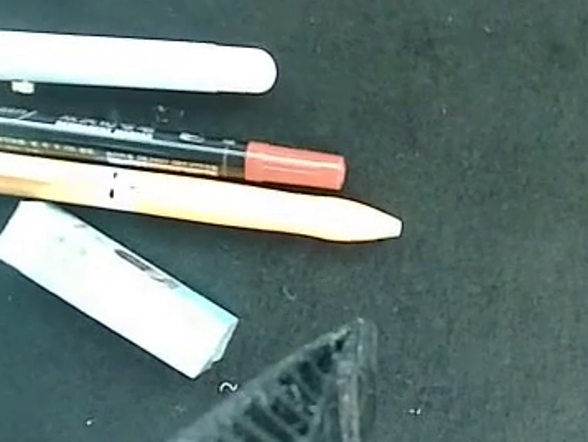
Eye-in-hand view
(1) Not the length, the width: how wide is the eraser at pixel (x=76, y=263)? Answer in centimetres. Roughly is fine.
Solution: The width across the eraser at pixel (x=76, y=263) works out to 2 cm.
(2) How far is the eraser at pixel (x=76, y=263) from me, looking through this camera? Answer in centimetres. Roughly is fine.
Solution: From the viewpoint of this photo, the eraser at pixel (x=76, y=263) is 19 cm away.
